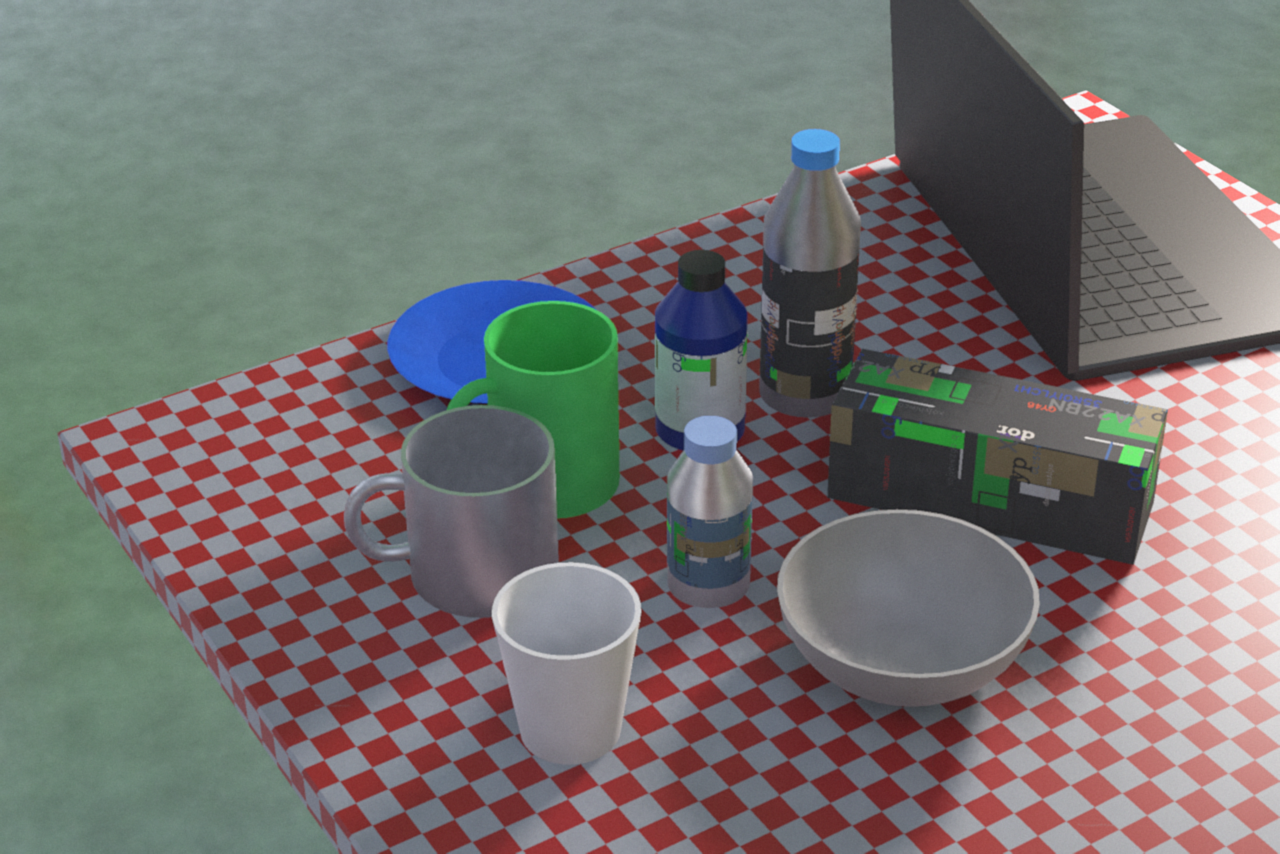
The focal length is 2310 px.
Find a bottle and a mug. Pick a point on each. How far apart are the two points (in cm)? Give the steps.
Bottle: pixel (699, 349), depth ≈ 145.6 cm
Mug: pixel (469, 527), depth ≈ 133.2 cm
Offset in the image plane ≈ 17.3 cm
Depth offset = 145.6 − 133.2 = 12.4 cm
Straight-line distance = √(offset in the image plane² + depth offset²) = √(17.3² + 12.4²) = 21.3 cm
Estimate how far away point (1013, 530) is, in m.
1.424
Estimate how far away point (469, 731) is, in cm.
129.3
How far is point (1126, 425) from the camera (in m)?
1.399
